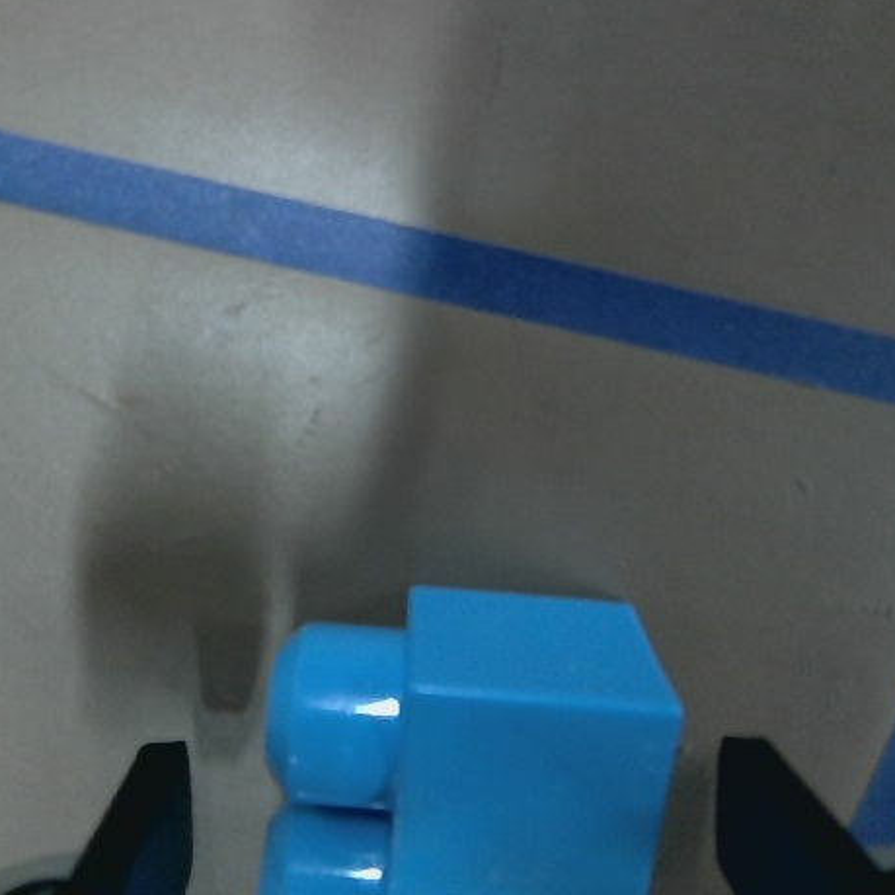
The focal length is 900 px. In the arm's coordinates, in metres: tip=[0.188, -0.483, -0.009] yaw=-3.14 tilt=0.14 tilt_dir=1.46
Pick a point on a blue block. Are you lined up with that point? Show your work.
Blue block: pixel (494, 738)
Spot straight below the gripper: (459, 754)
Gap right in the image ≈ 0.004 m
Gap up in the image ≈ 0.023 m
Image right, in the arm's axes = (cos(yaw), sin(yaw)) = (cos(-3.14), sin(-3.14)) = (-1.000, -0.002)
Image up, in the arm's axes = (-sin(yaw), cos(yaw)) = (0.002, -1.000)
Move = gap right × image right + gap up × image up = 0.004 × (-1.000, -0.002) + 0.023 × (0.002, -1.000) = (-0.004, -0.023) m
New position = tip + move = (0.188, -0.483) + (-0.004, -0.023) = (0.184, -0.506) m
Distance to move = √((-0.004)² + (-0.023)²) = 0.023 m
Lined up (within 0.02 m)? 0.023 ≥ 0.02, so no
